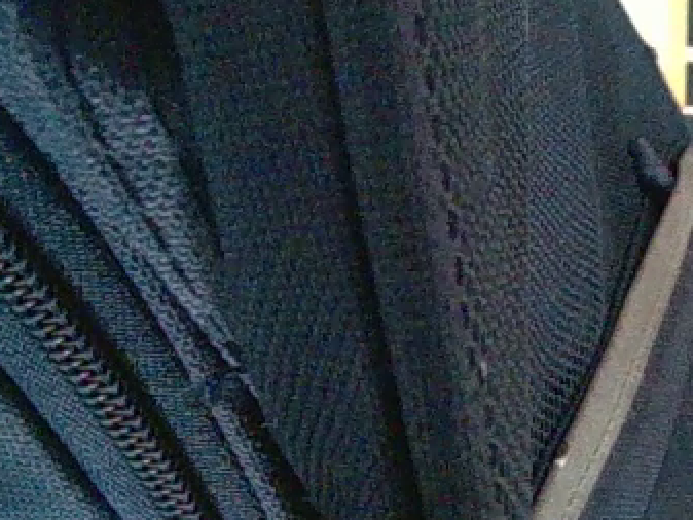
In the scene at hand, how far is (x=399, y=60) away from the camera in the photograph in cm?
7.0

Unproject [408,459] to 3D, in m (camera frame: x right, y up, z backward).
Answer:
(0.005, -0.018, -0.071)

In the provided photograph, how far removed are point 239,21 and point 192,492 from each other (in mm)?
69

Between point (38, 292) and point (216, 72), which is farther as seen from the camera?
point (38, 292)

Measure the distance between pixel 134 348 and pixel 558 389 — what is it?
0.06 m

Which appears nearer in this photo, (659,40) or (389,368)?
(389,368)

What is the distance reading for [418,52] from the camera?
0.07 metres

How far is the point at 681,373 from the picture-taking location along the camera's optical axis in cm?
14.3

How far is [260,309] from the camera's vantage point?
79 mm

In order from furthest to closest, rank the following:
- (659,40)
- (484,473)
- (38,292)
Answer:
(659,40) → (38,292) → (484,473)

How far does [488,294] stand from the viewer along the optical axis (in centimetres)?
7.3

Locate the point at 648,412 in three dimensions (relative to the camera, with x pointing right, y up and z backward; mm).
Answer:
(51, -26, -132)

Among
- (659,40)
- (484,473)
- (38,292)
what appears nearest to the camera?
(484,473)

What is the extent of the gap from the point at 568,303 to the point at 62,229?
73mm

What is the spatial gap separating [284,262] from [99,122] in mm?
36

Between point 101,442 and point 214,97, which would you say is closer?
point 214,97

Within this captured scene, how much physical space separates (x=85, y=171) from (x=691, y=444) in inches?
4.57

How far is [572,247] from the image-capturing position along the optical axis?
0.12 metres

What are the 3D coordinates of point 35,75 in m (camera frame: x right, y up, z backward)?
(-0.035, 0.021, -0.097)

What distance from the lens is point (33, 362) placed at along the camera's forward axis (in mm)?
113

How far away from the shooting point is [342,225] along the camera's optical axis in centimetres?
7.3

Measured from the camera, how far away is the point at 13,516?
0.12m

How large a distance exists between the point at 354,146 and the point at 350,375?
0.80 inches
